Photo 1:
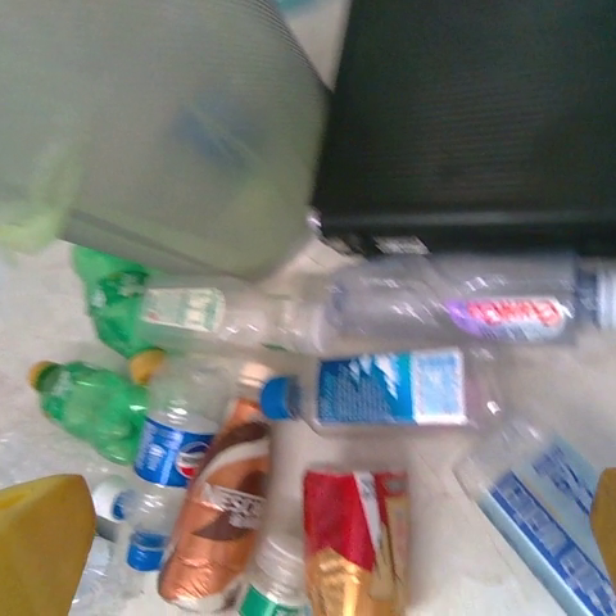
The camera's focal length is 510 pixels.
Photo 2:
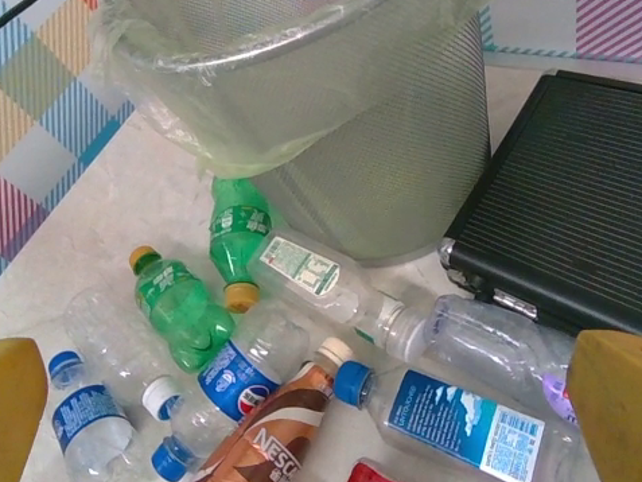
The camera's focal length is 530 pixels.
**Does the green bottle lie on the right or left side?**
left

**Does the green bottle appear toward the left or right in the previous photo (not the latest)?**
left

